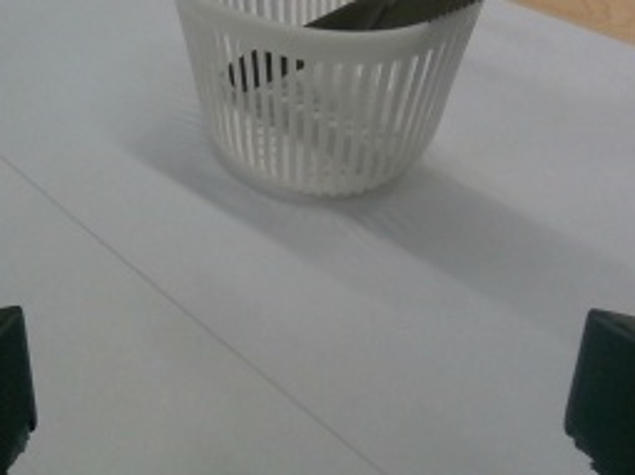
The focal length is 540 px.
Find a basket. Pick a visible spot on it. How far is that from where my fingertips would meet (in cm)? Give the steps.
Where the fingertips would meet: pixel (290, 329), depth ≈ 11.2 cm
Basket: pixel (324, 100), depth ≈ 21.9 cm
Forward = object depth - fingertip depth = 21.9 - 11.2 = 10.7 cm
Right of the fingertips ≈ 2.2 cm
Down from the fingertips ≈ -8.7 cm
Straight-line distance = √(forward² + right² + down²) = √(10.7² + 2.2² + (-8.7)²) = 14.0 cm
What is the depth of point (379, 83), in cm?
21.1
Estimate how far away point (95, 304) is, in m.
0.255
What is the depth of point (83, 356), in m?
0.241
